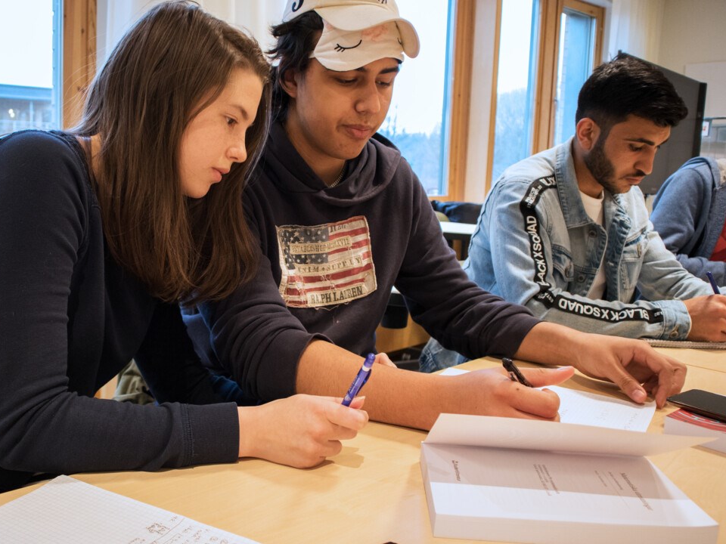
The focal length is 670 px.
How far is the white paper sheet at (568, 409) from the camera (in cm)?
100.3
